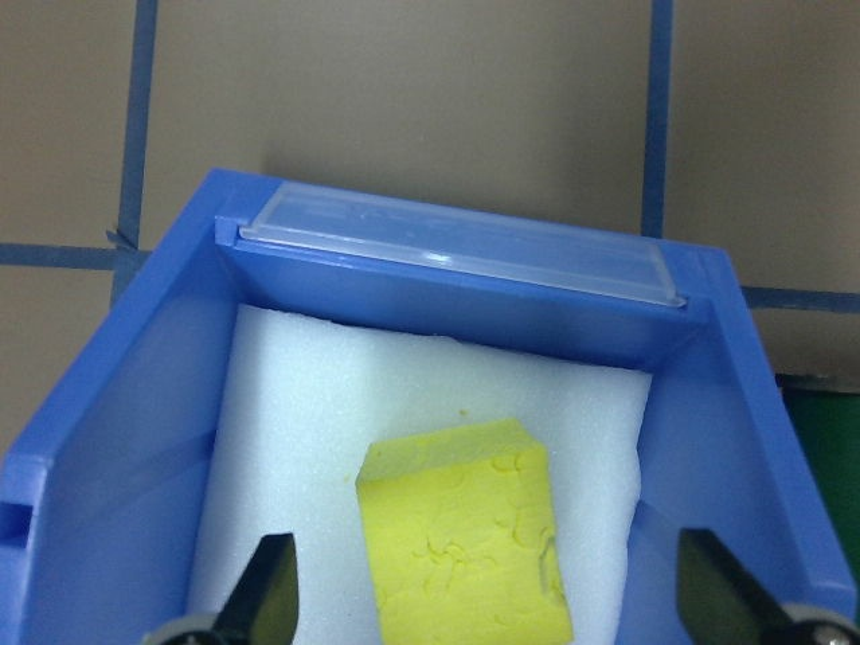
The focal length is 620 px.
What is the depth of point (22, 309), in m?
0.283
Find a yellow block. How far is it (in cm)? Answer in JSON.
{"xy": [454, 500], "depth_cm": 19.1}
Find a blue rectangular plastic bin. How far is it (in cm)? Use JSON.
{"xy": [102, 480], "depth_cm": 17.1}
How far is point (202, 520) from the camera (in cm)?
24.5
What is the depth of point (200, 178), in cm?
28.5
